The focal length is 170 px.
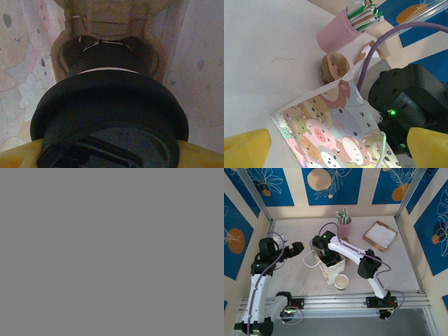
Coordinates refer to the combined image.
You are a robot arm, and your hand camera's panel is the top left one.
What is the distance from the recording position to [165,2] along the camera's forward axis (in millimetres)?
130

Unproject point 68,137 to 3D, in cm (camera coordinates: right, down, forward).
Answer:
(-1.7, 2.1, 6.5)

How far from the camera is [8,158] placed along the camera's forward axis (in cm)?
7.0

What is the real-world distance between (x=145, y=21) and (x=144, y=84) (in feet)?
0.266

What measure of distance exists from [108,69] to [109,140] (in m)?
0.033

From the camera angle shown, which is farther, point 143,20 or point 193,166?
point 143,20

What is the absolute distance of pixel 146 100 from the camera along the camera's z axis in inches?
3.03

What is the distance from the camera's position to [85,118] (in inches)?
2.59

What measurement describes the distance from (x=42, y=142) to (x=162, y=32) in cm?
15.0

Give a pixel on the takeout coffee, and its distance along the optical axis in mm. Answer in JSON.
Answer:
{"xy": [110, 127], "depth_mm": 64}

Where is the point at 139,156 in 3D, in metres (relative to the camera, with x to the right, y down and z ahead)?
(0.013, 0.034, 0.076)

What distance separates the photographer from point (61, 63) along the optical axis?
0.144 metres

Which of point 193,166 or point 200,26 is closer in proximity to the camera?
point 193,166

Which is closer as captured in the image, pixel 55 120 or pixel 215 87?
pixel 55 120

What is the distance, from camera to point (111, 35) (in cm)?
13.7

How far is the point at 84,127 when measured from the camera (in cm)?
6.3

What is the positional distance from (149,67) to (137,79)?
0.084m

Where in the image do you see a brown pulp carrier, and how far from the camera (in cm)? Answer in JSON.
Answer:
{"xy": [110, 14], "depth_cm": 12.8}

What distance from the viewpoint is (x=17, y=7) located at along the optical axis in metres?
0.169
